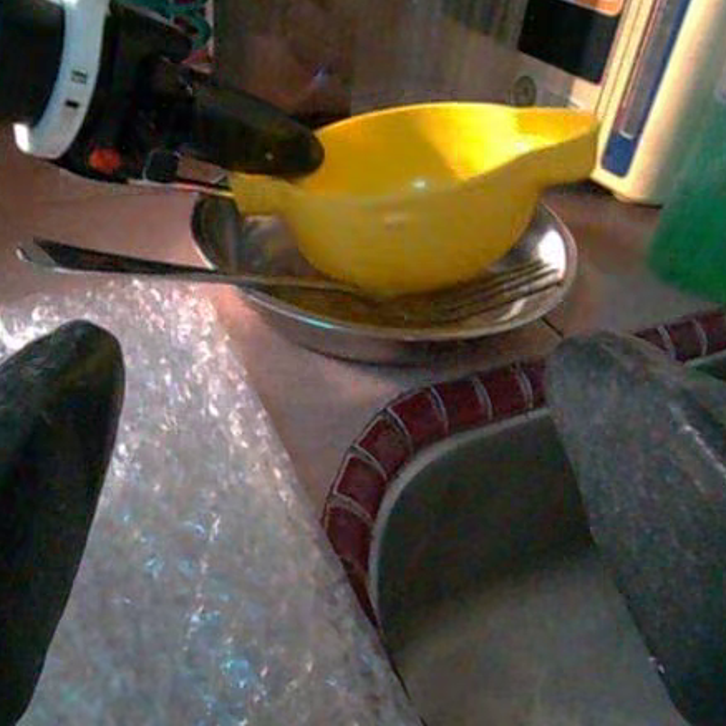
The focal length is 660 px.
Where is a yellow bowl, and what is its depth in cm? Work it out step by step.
Pixel: (388, 236)
Endpoints: (249, 215), (552, 185)
Apparent size = √((552 - 249)² + (215 - 185)²) = 304 px
Actual size ≈ 11.4 cm
Distance from the camera = focal length · actual size / apparent size = 660 · 11.4 / 304 = 24.8 cm
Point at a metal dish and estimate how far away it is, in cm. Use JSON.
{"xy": [343, 327], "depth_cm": 24.0}
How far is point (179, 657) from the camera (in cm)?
14.3
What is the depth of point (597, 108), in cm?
34.8
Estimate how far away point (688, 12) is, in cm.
29.2
